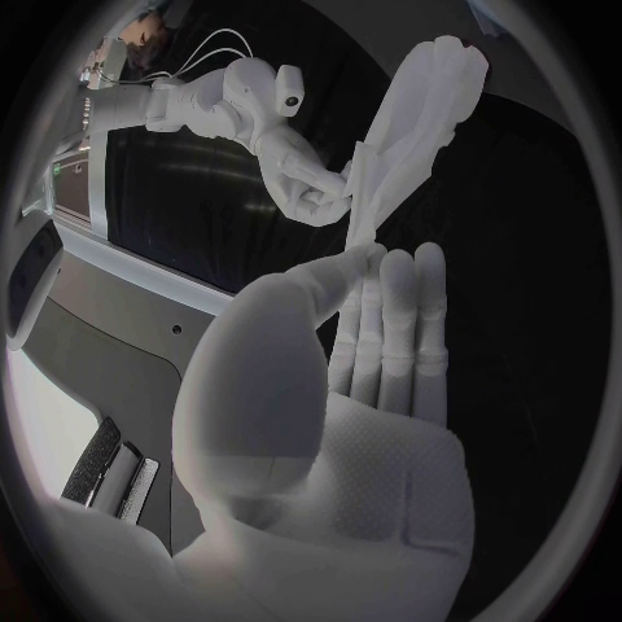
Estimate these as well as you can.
Prompt: Please determine whether the surface at [214, 201] is closer to the camera than the surface at [204, 270]. Answer yes or no.
Response: Yes

Prompt: From where this photo was taken, how far away is the surface at [266, 224]?
Response: 119.1 cm

Prompt: Depth to the surface at [241, 266], please.
Response: 140.5 cm

